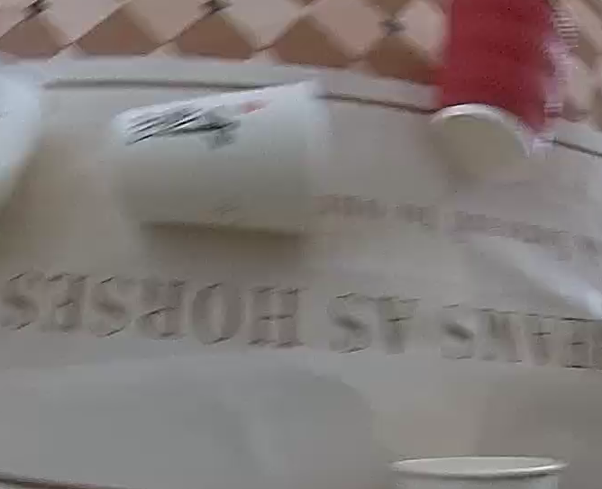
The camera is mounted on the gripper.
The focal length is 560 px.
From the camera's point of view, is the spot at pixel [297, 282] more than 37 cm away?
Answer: no
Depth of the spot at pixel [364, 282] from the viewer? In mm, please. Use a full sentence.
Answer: The spot at pixel [364, 282] lies at roughly 283 mm from the camera.
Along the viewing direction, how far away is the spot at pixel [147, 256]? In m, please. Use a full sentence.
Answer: The estimated depth of the spot at pixel [147, 256] from the camera is 0.267 m.
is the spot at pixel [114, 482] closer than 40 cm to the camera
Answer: yes
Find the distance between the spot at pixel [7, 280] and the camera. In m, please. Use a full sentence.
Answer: From the viewpoint of this photo, the spot at pixel [7, 280] is 0.248 m away.
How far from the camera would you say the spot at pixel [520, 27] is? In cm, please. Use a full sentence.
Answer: Along the camera's viewing axis, the spot at pixel [520, 27] is 29.0 cm out.
